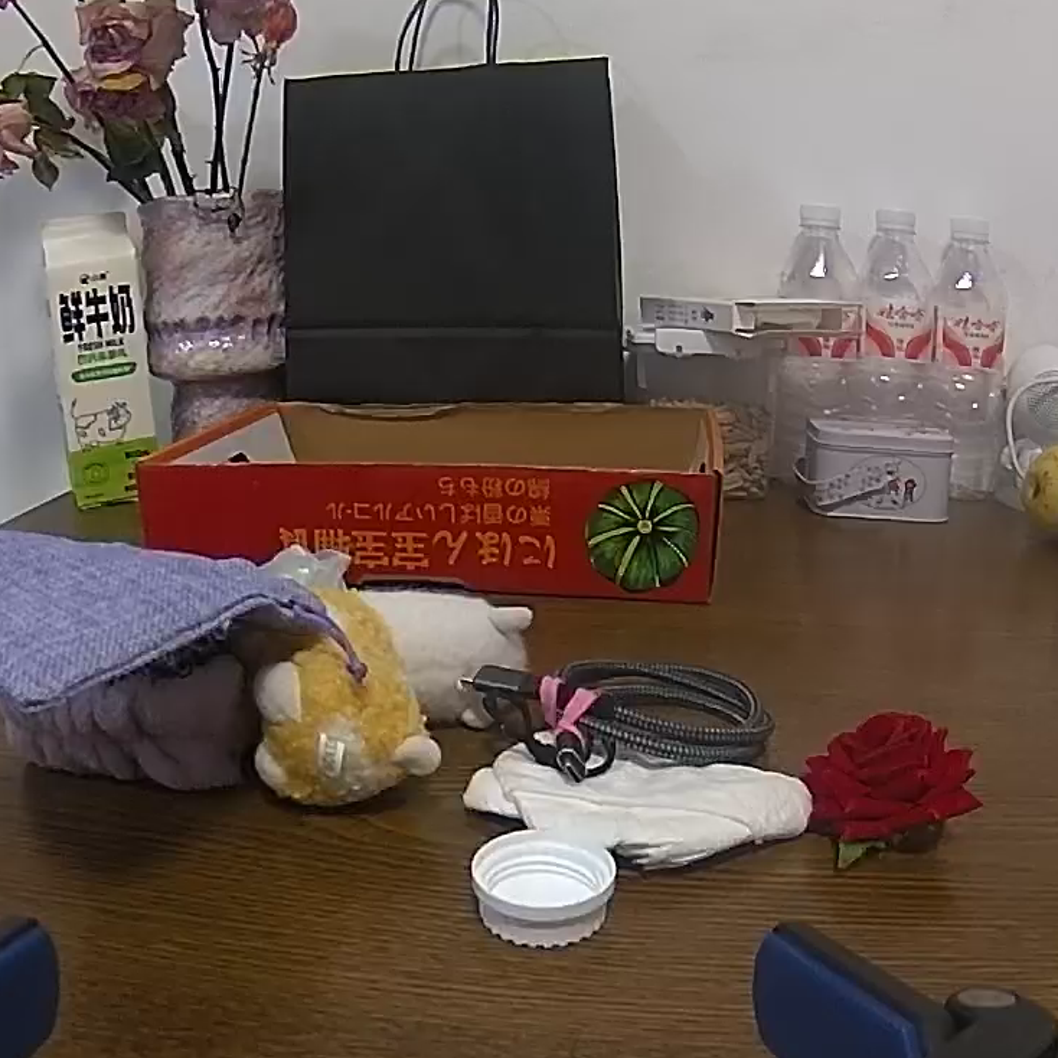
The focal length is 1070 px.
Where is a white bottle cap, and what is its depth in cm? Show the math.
Position in the image: (541, 891)
Edge pixels: (471, 884), (612, 895)
Size in the image = sqrt((612 - 471)**2 + (895 - 884)**2) = 141 px
Physical size ~ 3.9 cm
Depth = focal length * physical size / size in the image = 1070 * 3.9 / 141 = 29.6 cm
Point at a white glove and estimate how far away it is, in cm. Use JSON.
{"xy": [647, 806], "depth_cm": 33.7}
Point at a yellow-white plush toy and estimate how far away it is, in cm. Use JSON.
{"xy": [340, 717], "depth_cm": 34.4}
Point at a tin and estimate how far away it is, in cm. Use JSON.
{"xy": [874, 474], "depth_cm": 69.7}
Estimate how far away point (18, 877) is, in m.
0.336
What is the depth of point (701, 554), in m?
0.539
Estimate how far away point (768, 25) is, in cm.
70.4
